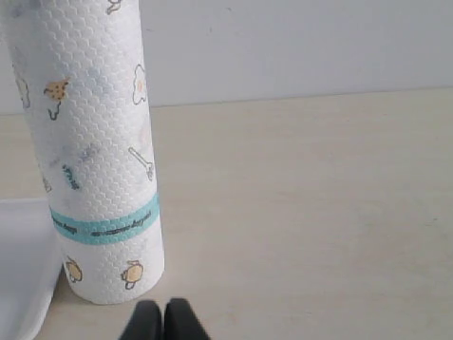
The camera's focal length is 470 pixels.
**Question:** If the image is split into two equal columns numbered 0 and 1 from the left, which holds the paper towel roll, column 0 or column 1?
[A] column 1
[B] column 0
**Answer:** [B]

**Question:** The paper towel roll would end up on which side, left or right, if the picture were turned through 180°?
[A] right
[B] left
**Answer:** [A]

